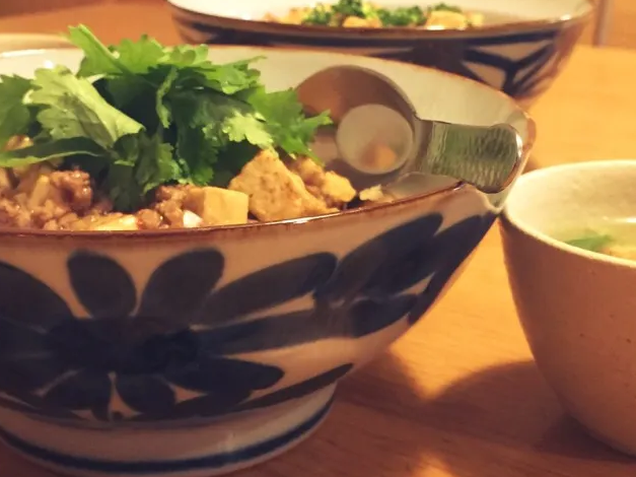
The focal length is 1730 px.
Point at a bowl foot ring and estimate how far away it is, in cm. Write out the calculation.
Position in the image: (162, 440)
Opposite edges: (4, 444), (318, 425)
Size in pixels = √((318 − 4)² + (444 − 425)²) = 315 px
Actual size ≈ 9.2 cm
Depth = focal length × actual size ÷ size in pixels = 1730 × 9.2 ÷ 315 = 50.5 cm
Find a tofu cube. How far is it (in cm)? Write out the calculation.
Position in the image: (275, 190)
Opposite edges: (240, 171), (328, 213)
Size in pixels = √((328 − 240)² + (213 − 171)²) = 98 px
Actual size ≈ 3.0 cm
Depth = focal length × actual size ÷ size in pixels = 1730 × 3.0 ÷ 98 = 53.0 cm
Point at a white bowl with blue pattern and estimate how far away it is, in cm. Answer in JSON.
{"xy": [471, 53], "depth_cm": 71.8}
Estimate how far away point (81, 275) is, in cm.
44.4
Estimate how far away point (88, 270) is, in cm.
44.3
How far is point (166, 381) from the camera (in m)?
0.466
